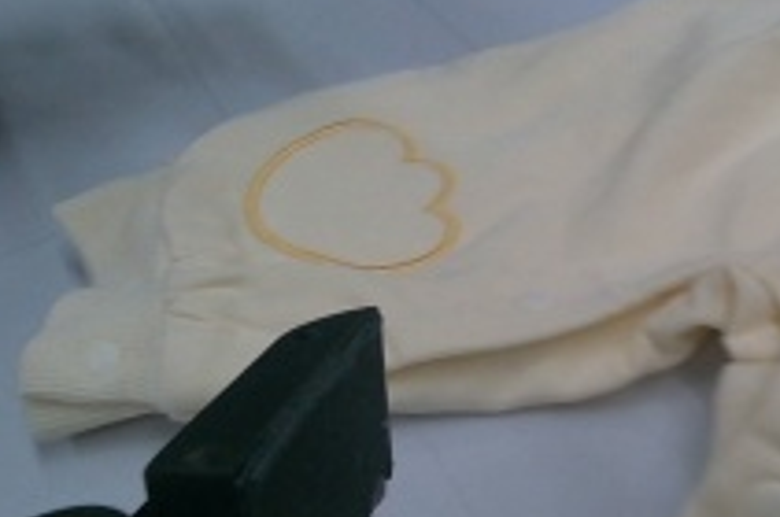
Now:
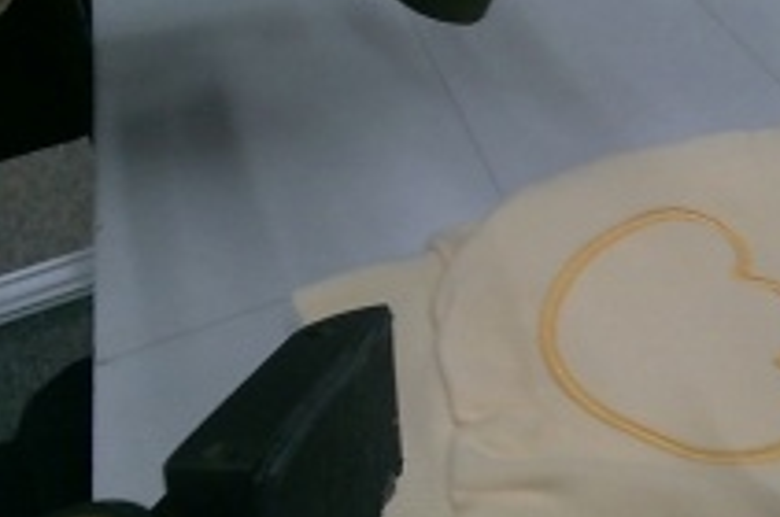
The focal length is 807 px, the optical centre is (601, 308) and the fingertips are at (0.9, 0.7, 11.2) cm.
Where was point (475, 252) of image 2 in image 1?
[190, 158]
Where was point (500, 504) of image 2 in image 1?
[200, 295]
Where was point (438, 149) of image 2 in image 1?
[186, 117]
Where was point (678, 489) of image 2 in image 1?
[337, 282]
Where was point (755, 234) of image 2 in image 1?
[419, 133]
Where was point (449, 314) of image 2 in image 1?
[169, 195]
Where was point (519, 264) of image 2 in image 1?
[226, 162]
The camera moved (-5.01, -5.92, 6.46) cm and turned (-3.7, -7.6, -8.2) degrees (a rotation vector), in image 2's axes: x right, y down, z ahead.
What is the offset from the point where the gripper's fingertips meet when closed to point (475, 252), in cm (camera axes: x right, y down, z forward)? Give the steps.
Same point in image 1: (190, 158)
Lens distortion: small
Corrected for the turn = (190, 158) rotated by (3.7, 7.6, 8.2) degrees = (339, 65)
Disparity in y = 65 - 252 = -187 px
Pixels from centre = 65 - 308 = -243 px
Depth = (focal length * move down - pixels from centre * move ahead) / disparity = (807 * (-5.92) - (-243) * 6.46) / (-187) = (-4777.44 - (-1569.78)) / (-187) = -3207.66 / (-187) = 17.2 cm
Right of the camera = (x - centre x) * depth / focal length = (475 - 601) * 17.2 / 807 = -2.7 cm
Down from the camera = (y - centre y) * depth / focal length = (252 - 308) * 17.2 / 807 = -1.2 cm
From the fingertips = (right, down, depth) - fingertips = (-2.7, -1.2, 17.2) - (0.9, 0.7, 11.2) = (-3.6, -1.9, 6.0) cm
Between the fingers? no
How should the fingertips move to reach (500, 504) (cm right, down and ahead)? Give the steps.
Same point in image 1: (200, 295)
Lens distortion: small
Corrected for the turn = (200, 295) rotated by (3.7, 7.6, 8.2) degrees = (333, 198)
Disparity in y = 198 - 504 = -306 px
Pixels from centre = 198 - 308 = -110 px
Depth = (focal length * move down - pixels from centre * move ahead) / disparity = (807 * (-5.92) - (-110) * 6.46) / (-306) = (-4777.44 - (-710.6)) / (-306) = -4066.84 / (-306) = 13.3 cm
Right of the camera = (x - centre x) * depth / focal length = (500 - 601) * 13.3 / 807 = -1.7 cm
Down from the camera = (y - centre y) * depth / focal length = (504 - 308) * 13.3 / 807 = 3.2 cm
From the fingertips = (right, down, depth) - fingertips = (-1.7, 3.2, 13.3) - (0.9, 0.7, 11.2) = (-2.6, 2.5, 2.1) cm
Between the fingers? no
